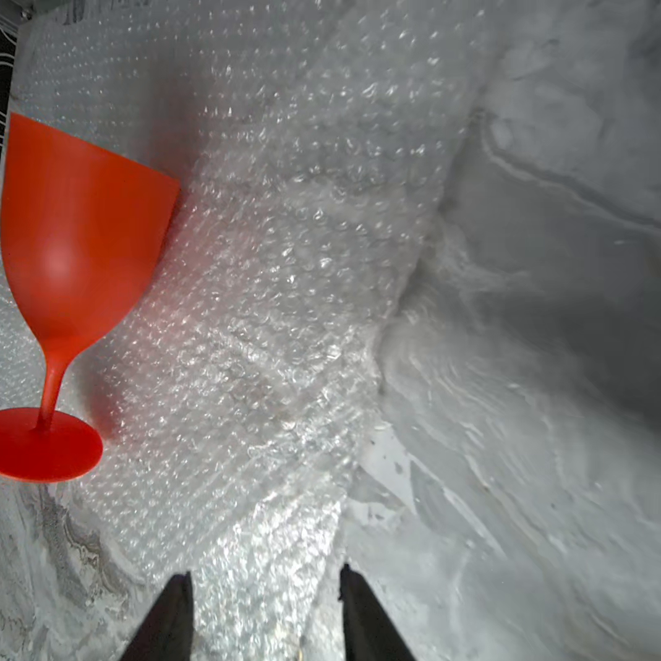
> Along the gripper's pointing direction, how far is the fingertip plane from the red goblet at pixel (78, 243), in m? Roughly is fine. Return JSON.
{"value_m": 0.13}
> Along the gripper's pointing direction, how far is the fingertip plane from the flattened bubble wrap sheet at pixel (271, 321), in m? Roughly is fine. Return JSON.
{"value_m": 0.12}
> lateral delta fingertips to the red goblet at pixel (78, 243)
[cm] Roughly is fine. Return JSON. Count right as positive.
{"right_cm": -9}
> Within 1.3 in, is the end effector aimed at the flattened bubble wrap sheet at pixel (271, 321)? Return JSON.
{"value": true}
